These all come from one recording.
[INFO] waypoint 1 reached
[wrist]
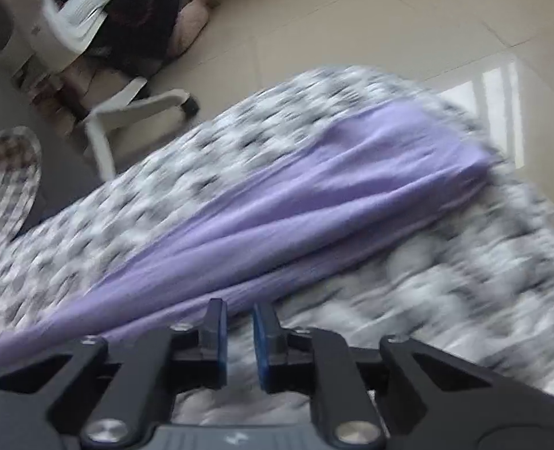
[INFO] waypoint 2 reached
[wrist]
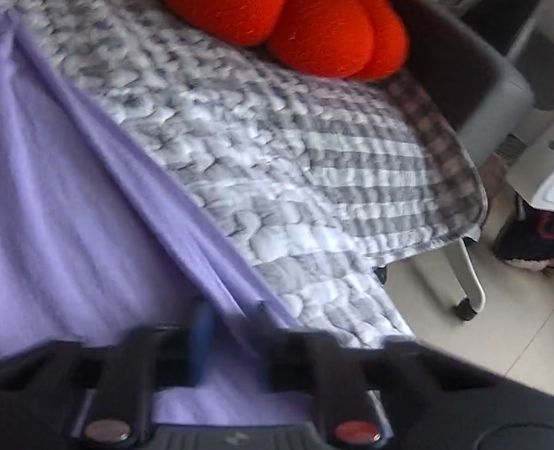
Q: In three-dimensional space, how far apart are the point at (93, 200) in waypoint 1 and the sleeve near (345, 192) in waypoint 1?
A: 20.8 cm.
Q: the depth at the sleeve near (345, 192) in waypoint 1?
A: 20.3 cm.
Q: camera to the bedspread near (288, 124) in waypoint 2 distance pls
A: 35.6 cm.
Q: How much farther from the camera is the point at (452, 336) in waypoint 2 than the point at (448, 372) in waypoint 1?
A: 85.0 cm.
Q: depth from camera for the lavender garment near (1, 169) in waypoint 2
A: 14.1 cm.
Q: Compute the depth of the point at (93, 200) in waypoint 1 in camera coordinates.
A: 31.3 cm.
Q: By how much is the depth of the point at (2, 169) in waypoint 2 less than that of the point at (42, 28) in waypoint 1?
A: 54.3 cm.
